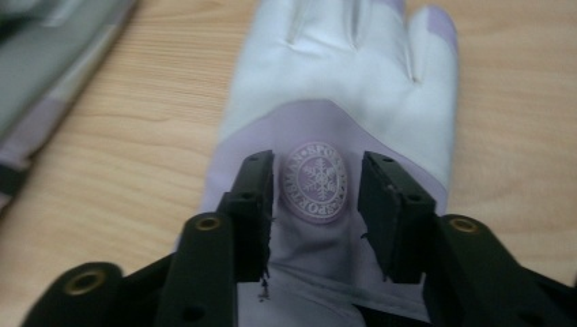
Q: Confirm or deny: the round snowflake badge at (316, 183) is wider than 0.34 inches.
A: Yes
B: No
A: A
